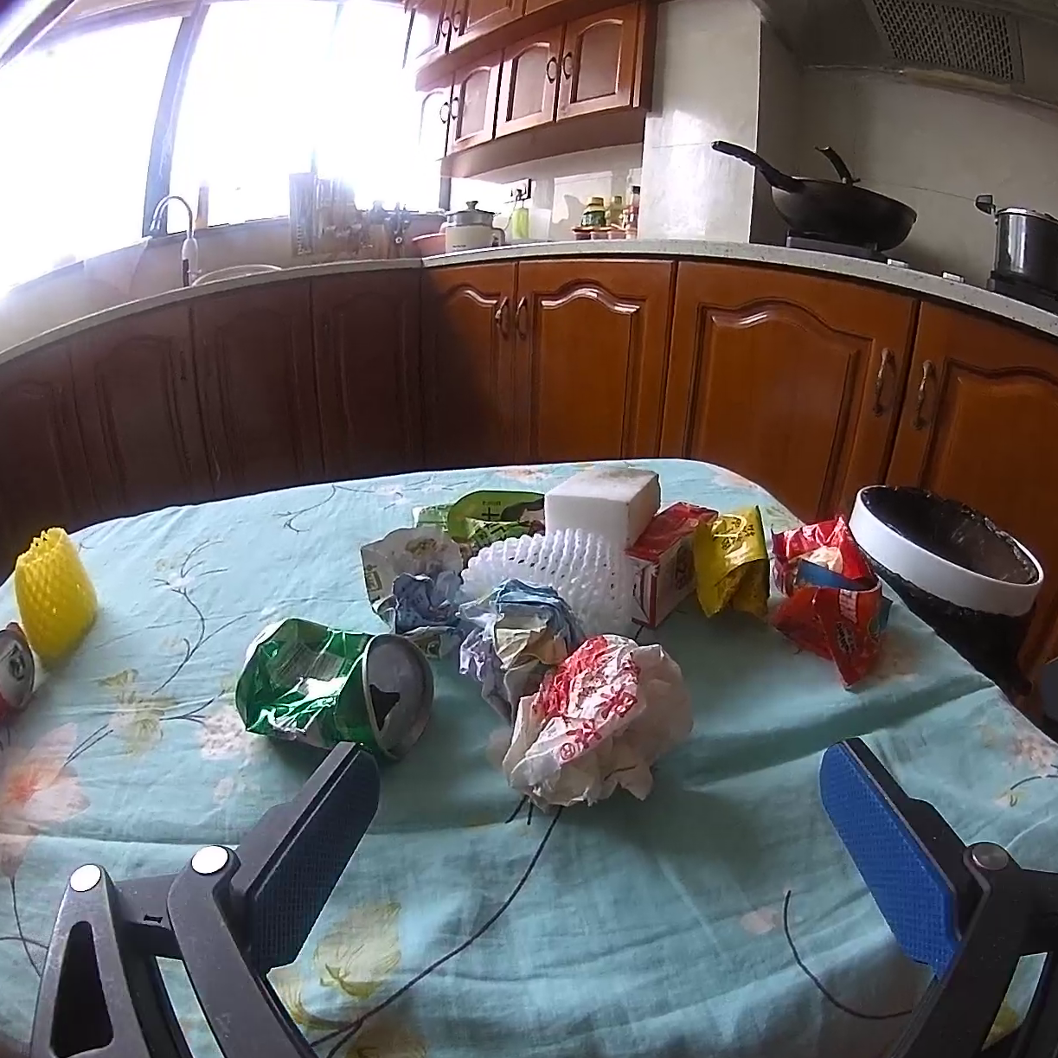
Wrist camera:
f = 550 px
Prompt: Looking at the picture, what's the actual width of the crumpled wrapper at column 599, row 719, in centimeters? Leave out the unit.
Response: 6.2

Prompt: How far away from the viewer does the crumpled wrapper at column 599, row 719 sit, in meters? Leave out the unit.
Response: 0.215

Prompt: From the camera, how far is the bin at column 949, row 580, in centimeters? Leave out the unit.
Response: 37.6

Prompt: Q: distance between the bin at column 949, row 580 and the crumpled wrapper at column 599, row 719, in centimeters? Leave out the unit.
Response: 32.7

